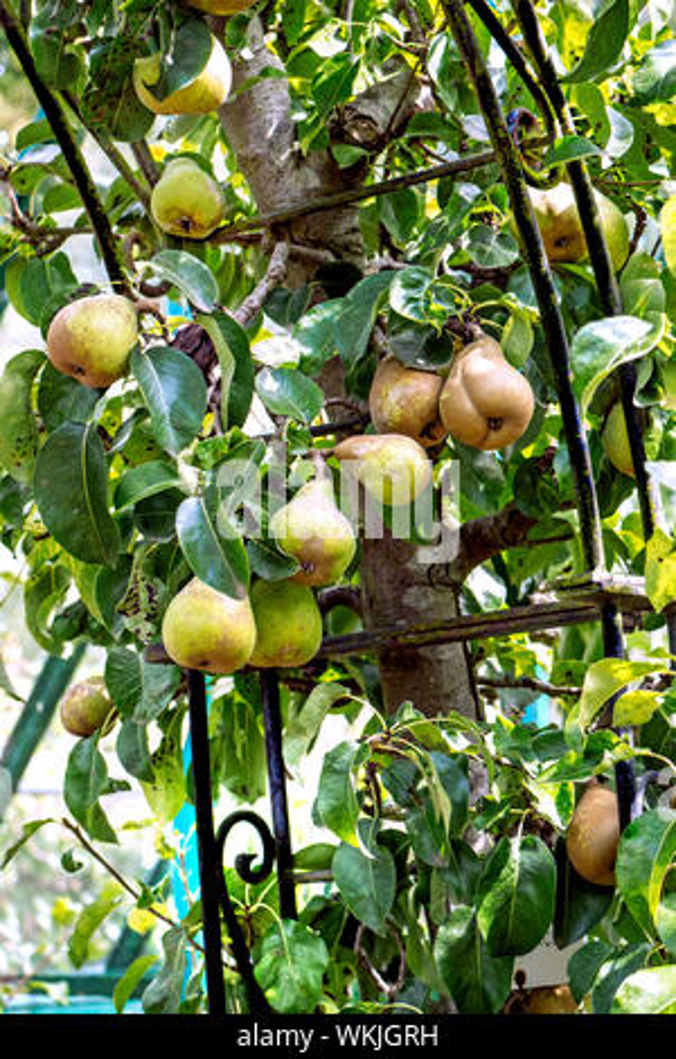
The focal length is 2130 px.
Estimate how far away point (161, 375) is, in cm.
140.1
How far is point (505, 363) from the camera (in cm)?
145.0
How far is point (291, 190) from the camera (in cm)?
175.7
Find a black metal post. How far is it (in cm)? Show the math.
Position in the image: (206, 837)
Opposite edges: (192, 670), (219, 1012)
Apparent size = sqrt((219 - 192)^2 + (1012 - 670)^2) = 343 px
Actual size ≈ 24.2 cm
Depth = focal length * actual size / apparent size = 2130 * 24.2 / 343 = 150.3 cm
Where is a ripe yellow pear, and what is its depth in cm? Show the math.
Position in the image: (485, 397)
Opposite edges: (476, 330), (492, 449)
Apparent size = sqrt((492 - 476)^2 + (449 - 330)^2) = 120 px
Actual size ≈ 8.1 cm
Depth = focal length * actual size / apparent size = 2130 * 8.1 / 120 = 143.8 cm
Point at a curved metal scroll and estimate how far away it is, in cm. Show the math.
Position in the image: (248, 877)
Opposite edges: (244, 810), (251, 1012)
Apparent size = sqrt((251 - 244)^2 + (1012 - 810)^2) = 202 px
Actual size ≈ 14.7 cm
Depth = focal length * actual size / apparent size = 2130 * 14.7 / 202 = 155.0 cm
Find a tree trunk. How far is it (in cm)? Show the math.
Position in the image: (343, 237)
Opposite edges: (255, 21), (431, 710)
Apparent size = sqrt((431 - 255)^2 + (710 - 21)^2) = 711 px
Actual size ≈ 58.7 cm
Depth = focal length * actual size / apparent size = 2130 * 58.7 / 711 = 175.9 cm
